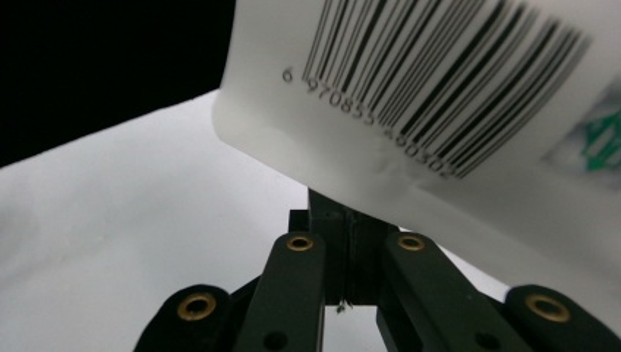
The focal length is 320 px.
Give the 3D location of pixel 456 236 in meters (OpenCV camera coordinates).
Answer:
(0.040, 0.016, 0.087)

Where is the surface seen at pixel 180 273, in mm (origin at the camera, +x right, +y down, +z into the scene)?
(-78, 59, 193)

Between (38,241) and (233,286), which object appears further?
(38,241)

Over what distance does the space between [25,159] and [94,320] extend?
0.691ft

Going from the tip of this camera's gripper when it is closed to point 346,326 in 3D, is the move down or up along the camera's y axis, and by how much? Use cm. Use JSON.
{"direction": "down", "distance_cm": 6.8}

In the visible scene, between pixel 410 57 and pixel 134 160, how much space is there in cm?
27.8

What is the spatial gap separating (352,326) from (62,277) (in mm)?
180

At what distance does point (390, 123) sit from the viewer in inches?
3.07

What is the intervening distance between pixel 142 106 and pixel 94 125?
5.2 cm

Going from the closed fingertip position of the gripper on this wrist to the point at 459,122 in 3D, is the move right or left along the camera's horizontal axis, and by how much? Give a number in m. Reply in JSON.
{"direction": "right", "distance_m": 0.024}

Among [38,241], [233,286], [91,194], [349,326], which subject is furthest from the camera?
[91,194]

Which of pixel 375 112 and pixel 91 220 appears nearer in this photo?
pixel 375 112

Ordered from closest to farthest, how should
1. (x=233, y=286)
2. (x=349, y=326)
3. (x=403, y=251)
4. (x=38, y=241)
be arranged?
1. (x=403, y=251)
2. (x=349, y=326)
3. (x=233, y=286)
4. (x=38, y=241)

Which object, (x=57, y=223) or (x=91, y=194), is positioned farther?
(x=91, y=194)

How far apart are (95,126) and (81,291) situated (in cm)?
20.4

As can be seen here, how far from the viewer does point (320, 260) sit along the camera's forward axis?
7.0 cm

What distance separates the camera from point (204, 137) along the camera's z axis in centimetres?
30.3

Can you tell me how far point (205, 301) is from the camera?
0.061m

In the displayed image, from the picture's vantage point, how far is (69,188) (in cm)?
25.9

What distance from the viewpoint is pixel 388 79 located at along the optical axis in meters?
0.073

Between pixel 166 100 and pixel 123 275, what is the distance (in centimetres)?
23.0

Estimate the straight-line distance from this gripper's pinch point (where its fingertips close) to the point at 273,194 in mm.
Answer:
132

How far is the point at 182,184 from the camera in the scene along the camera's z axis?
0.255 metres

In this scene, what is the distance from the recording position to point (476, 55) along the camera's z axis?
0.206ft

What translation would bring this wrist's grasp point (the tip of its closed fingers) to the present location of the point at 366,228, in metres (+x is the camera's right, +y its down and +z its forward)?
(0.007, 0.006, -0.026)

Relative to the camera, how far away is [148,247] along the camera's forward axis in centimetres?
21.0

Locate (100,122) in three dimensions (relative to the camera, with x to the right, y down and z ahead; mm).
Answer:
(-221, -57, 334)
